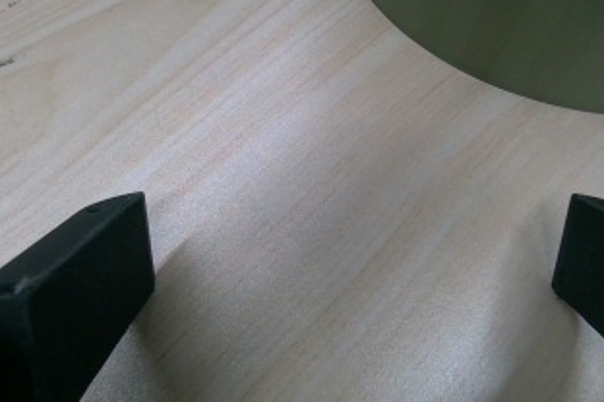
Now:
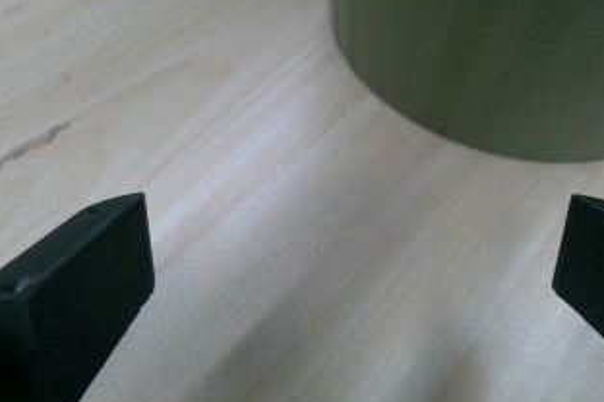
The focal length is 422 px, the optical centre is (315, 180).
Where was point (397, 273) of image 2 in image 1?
[429, 253]
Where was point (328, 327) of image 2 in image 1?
[337, 323]
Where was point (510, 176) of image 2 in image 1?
[573, 132]
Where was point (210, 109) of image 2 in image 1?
[190, 43]
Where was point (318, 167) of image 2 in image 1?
[327, 115]
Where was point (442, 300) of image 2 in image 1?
[488, 289]
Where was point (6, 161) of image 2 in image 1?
out of view
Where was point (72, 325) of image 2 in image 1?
on the gripper
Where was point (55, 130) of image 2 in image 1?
out of view
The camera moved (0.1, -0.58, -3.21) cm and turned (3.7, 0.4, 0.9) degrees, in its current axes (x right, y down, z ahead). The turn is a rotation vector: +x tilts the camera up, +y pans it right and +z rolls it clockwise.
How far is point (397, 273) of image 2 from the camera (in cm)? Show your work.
In image 1: (429, 253)
Lens distortion: small
Without the rotation = (429, 253) rotated by (-3.7, -0.4, -0.9) degrees = (429, 279)
Shift in x = 429 - 397 = 32 px
Pixels from centre = 429 - 315 = 114 px
Depth = (focal length * move right - pixels from centre * move ahead) / shift = (422 * 0.1 - 114 * (-3.21)) / 32 = (42.2 - (-365.94)) / 32 = 408.14 / 32 = 12.8 cm
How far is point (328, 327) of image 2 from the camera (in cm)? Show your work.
In image 1: (337, 323)
Lens distortion: small
Without the rotation = (337, 323) rotated by (-3.7, -0.4, -0.9) degrees = (337, 354)
Shift in y = 354 - 327 = 27 px
Pixels from centre = 354 - 180 = 174 px
Depth = (focal length * move down - pixels from centre * move ahead) / shift = (422 * (-0.58) - 174 * (-3.21)) / 27 = (-244.76 - (-558.54)) / 27 = 313.78 / 27 = 11.6 cm
